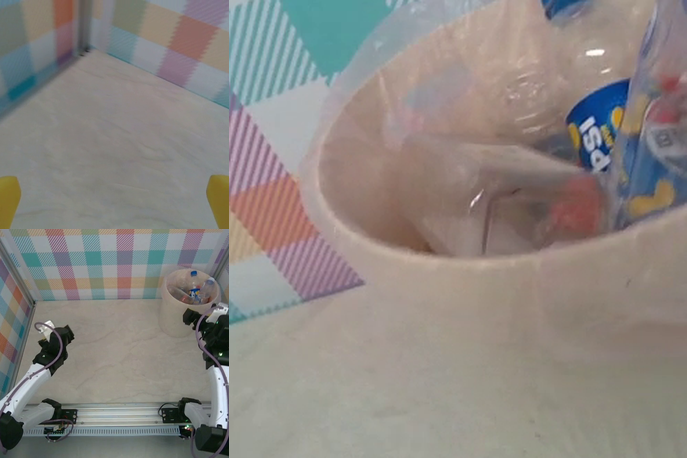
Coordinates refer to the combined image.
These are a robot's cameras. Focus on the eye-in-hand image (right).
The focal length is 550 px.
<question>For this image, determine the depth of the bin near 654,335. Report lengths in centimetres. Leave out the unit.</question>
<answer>19.7</answer>
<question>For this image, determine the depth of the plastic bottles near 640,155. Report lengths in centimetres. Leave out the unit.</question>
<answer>27.1</answer>
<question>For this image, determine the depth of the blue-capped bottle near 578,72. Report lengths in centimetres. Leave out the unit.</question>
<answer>36.3</answer>
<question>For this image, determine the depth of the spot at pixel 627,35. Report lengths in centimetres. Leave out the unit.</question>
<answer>34.9</answer>
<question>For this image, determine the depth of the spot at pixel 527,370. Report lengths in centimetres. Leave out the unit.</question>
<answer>24.4</answer>
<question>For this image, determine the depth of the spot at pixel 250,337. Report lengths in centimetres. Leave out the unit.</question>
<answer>68.1</answer>
